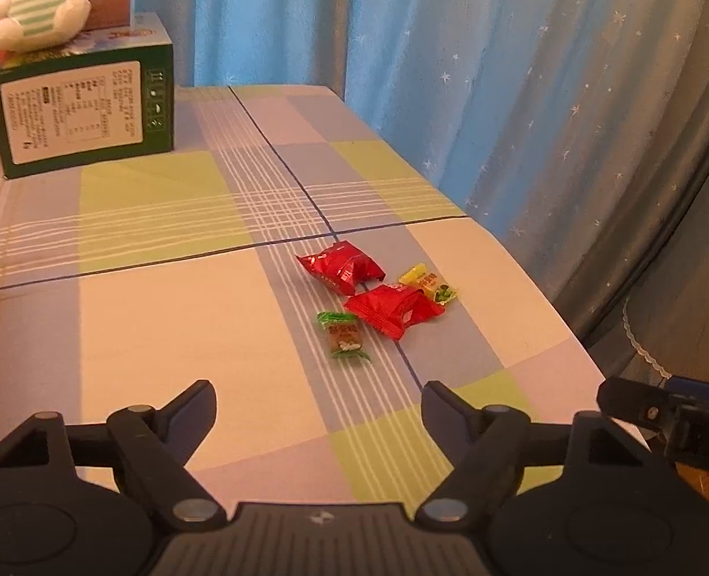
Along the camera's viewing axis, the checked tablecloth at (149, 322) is 10.7 inches out.
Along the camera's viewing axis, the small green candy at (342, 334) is 11.2 inches out.
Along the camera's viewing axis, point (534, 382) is 12.1 inches out.
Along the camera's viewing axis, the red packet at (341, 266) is 12.1 inches out.
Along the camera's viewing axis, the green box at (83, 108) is 13.5 inches out.
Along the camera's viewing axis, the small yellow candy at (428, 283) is 13.5 inches out.
